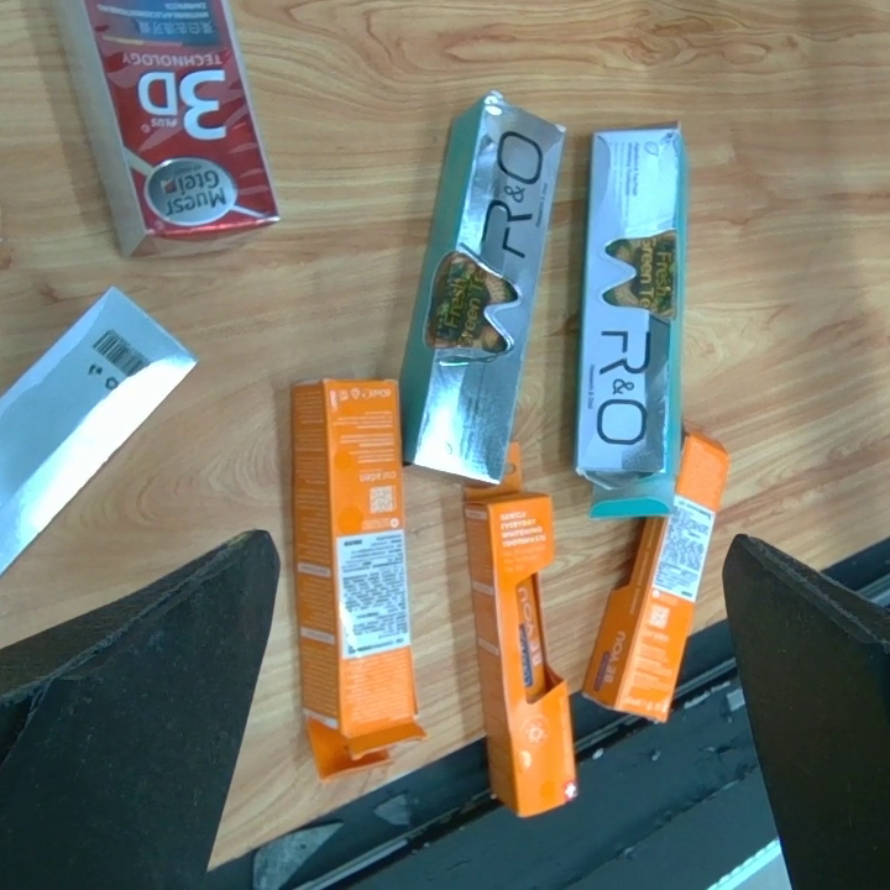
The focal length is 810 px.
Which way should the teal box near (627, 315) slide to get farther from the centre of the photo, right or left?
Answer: right
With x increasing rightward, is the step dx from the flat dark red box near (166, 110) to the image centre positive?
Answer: yes
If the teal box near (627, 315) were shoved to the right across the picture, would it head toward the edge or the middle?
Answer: the edge
